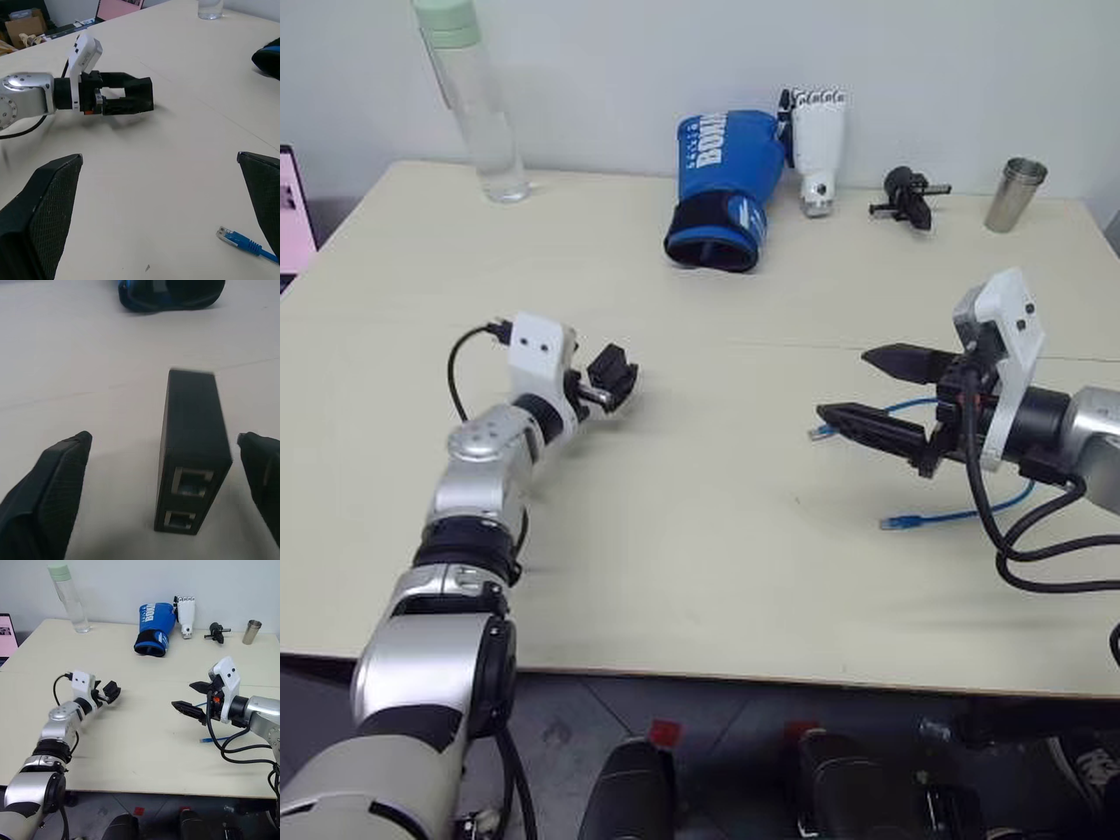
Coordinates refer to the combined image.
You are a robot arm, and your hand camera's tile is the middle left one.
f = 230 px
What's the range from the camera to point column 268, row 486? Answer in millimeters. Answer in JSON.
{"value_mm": 73}

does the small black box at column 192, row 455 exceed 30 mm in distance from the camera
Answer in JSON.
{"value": true}

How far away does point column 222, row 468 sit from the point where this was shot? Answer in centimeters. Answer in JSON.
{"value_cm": 6.9}

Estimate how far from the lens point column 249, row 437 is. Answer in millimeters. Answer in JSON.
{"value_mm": 92}

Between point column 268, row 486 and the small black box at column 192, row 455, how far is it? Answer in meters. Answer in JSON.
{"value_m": 0.028}

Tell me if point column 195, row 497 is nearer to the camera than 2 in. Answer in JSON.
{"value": false}

